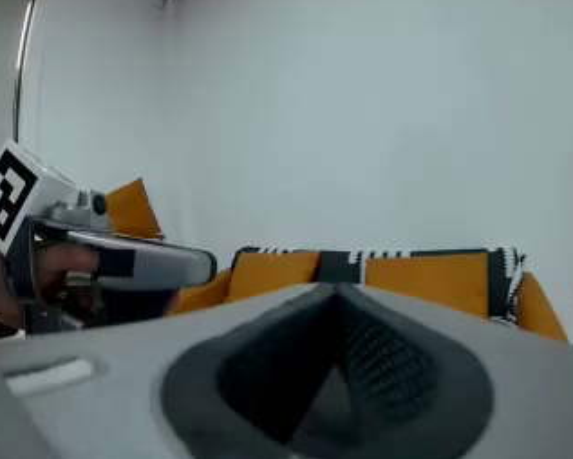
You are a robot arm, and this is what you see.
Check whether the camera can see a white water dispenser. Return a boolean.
False

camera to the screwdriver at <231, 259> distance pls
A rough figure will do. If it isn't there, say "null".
null

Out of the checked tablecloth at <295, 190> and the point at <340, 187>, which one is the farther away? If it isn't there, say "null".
null

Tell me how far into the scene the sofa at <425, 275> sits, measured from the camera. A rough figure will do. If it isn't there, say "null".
About 3 feet.

